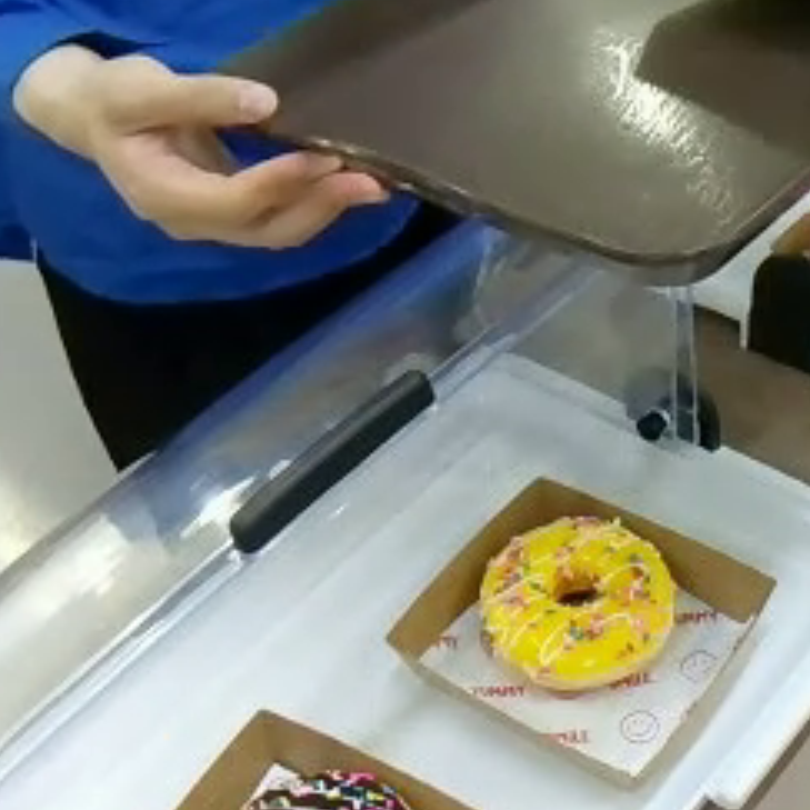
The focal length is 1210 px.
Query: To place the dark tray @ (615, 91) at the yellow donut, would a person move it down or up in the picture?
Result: down
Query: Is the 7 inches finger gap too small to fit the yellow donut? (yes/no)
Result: No.
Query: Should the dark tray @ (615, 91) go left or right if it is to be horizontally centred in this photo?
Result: left
